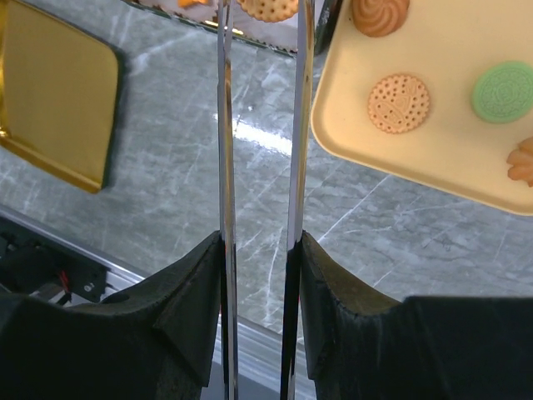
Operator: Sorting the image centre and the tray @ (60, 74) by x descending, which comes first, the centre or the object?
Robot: the centre
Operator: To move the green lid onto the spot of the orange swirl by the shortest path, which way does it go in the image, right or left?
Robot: left
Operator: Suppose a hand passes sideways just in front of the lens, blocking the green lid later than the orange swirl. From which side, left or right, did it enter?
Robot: left
